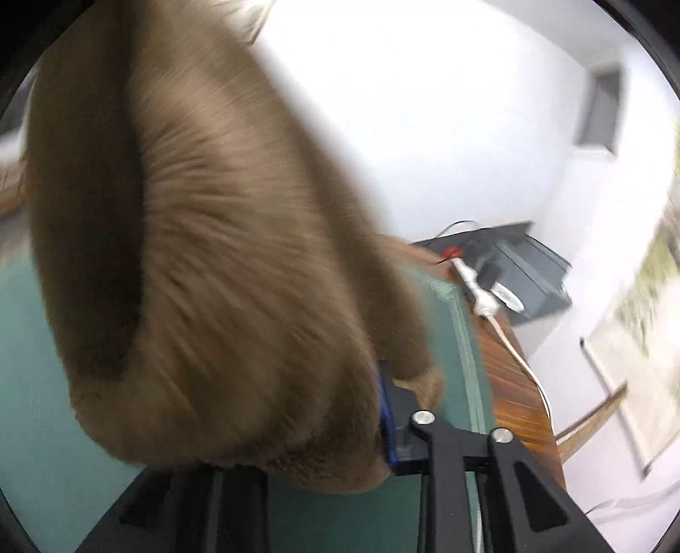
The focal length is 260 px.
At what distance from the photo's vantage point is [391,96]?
1.538 meters

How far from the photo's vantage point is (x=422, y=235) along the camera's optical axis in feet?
6.687

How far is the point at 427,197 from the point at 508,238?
2.673 ft

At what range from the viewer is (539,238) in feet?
5.376

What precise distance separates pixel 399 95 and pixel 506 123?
898mm

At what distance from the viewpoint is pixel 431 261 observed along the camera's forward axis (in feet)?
2.333

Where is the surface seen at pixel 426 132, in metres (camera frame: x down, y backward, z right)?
(-1.283, -1.640, 0.640)

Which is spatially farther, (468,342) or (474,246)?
(474,246)

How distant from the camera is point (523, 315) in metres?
1.249

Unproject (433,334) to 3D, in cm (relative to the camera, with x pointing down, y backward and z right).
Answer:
(5.6, -39.8, 14.5)

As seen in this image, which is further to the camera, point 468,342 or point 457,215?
point 457,215

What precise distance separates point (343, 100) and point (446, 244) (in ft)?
4.783

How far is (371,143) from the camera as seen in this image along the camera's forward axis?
175.9 cm

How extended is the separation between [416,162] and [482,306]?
1.657 m

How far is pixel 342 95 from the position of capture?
1.593m

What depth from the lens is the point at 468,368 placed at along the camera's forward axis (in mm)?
356
